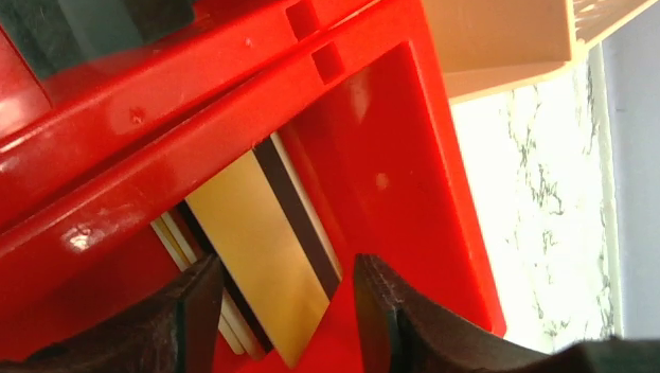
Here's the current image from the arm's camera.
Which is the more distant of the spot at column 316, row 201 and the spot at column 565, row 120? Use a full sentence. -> In terms of distance to the camera, between the spot at column 316, row 201 and the spot at column 565, row 120 the larger belongs to the spot at column 565, row 120.
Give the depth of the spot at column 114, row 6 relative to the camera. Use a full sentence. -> From the viewpoint of this photo, the spot at column 114, row 6 is 13.6 cm away.
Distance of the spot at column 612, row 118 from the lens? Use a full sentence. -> The spot at column 612, row 118 is at a depth of 41.1 cm.
